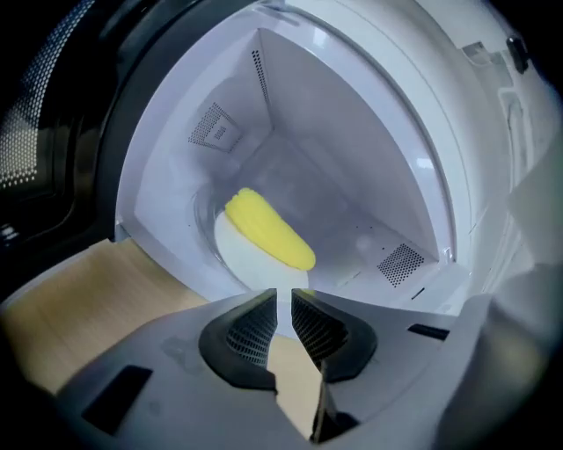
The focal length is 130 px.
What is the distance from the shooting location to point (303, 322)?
86 mm

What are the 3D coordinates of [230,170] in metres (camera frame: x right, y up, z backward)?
(-0.108, 0.108, -0.246)

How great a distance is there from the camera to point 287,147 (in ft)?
0.91

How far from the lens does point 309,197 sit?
0.32 metres

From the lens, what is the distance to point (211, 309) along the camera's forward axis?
0.208 ft

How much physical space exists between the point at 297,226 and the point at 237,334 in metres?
0.27

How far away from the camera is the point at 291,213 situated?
32.0cm

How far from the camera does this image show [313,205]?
0.33 m

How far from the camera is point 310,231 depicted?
1.055ft

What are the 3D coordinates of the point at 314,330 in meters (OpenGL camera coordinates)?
(0.021, -0.071, -0.074)

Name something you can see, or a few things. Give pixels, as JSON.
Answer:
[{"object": "white plate", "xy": [238, 257]}, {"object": "yellow corn", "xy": [268, 229]}]

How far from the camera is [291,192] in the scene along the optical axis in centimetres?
31.8
